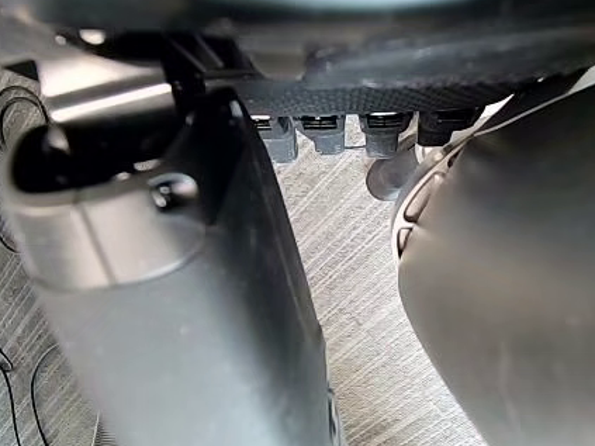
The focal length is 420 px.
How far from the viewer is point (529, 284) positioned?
72 millimetres

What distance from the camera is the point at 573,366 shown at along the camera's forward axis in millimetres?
58

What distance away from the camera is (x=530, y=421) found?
0.067 meters

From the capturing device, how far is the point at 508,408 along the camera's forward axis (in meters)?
0.073

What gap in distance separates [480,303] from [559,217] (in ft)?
0.082

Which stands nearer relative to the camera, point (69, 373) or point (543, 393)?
point (543, 393)

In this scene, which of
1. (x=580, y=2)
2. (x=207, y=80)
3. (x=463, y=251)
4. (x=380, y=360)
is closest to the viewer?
(x=580, y=2)

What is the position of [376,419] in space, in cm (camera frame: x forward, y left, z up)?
(72.0, -13.9, -34.7)

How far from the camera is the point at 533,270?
2.86 inches

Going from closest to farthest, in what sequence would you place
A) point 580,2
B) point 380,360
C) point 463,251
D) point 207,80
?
1. point 580,2
2. point 207,80
3. point 463,251
4. point 380,360

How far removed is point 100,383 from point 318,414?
35 mm

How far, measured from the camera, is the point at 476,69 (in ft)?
0.205

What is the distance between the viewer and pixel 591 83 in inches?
3.78

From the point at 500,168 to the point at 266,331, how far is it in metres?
0.083

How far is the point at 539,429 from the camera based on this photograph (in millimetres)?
65

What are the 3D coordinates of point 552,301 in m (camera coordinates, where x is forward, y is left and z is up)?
(0.066, -0.043, -0.013)

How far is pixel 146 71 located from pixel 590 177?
0.070m

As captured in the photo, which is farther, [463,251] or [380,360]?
[380,360]

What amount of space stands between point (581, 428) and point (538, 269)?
0.088ft

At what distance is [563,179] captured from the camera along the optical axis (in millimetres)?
73

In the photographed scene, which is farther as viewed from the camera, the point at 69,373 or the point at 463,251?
the point at 69,373

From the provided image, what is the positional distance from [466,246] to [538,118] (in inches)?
1.34

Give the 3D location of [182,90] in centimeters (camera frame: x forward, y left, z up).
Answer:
(5.9, 1.5, 1.7)
